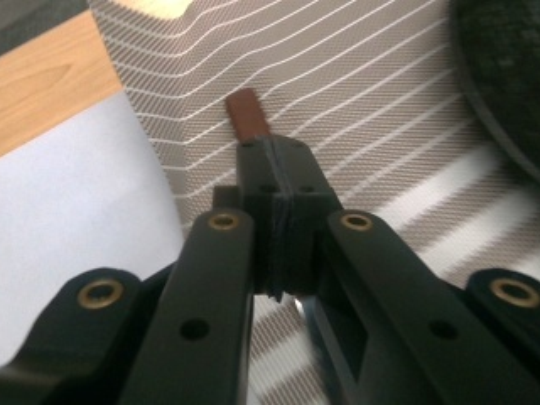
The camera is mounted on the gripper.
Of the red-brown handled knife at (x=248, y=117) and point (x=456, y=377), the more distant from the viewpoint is the red-brown handled knife at (x=248, y=117).
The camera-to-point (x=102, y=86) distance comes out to 21.1 centimetres.
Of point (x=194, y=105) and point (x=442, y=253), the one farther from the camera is point (x=194, y=105).
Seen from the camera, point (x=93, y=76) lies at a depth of 21.5 centimetres.
